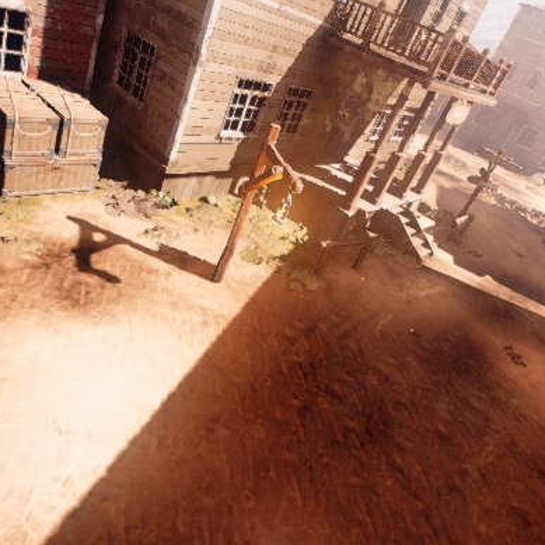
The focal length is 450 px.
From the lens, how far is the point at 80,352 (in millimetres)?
6536

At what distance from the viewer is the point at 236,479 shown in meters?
5.93

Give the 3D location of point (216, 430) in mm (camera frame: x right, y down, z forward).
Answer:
(-789, 2155, 6392)

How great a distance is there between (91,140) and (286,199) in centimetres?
519

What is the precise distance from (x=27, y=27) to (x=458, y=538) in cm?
1188

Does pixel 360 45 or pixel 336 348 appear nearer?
pixel 336 348

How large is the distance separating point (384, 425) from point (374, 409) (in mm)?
297

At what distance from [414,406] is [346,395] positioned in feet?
4.49

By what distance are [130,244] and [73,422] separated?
4187 mm

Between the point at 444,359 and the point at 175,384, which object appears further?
the point at 444,359

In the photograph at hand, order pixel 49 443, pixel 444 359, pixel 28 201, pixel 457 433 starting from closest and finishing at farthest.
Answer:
pixel 49 443 → pixel 457 433 → pixel 28 201 → pixel 444 359

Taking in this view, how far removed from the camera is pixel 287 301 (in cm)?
953

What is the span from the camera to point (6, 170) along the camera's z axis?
8297 mm

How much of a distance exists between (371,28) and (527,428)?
30.9 ft

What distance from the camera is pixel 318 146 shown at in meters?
14.6

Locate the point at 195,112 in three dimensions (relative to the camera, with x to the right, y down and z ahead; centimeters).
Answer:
(-176, -363, 980)

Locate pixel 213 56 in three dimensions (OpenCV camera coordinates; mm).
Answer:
(-1273, -4637, 9185)

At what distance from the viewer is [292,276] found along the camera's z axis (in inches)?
403

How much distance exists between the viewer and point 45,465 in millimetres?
5157

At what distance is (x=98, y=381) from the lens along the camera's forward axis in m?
6.27

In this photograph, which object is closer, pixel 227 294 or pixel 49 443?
pixel 49 443

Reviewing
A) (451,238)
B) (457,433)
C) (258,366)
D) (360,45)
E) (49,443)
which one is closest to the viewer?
(49,443)

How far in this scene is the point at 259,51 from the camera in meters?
10.1
